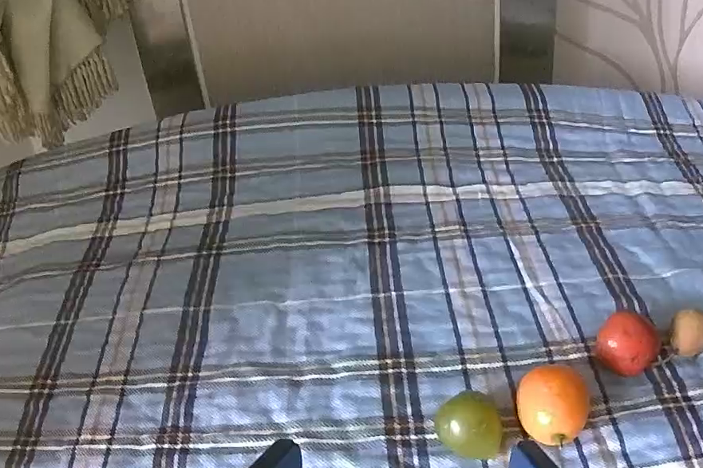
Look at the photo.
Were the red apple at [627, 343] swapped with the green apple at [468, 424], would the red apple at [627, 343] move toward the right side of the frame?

No

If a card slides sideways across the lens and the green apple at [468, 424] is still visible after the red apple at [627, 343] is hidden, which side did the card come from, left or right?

Right

